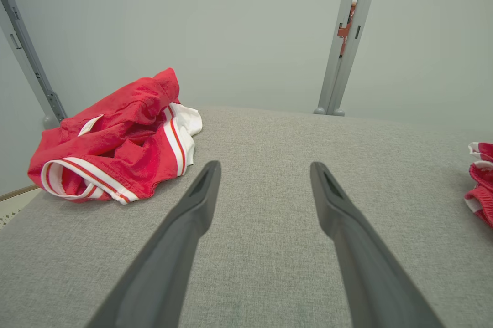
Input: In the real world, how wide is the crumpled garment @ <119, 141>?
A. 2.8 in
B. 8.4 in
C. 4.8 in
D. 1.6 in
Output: B
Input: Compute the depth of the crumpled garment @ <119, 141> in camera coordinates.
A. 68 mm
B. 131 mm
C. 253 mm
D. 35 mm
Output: C
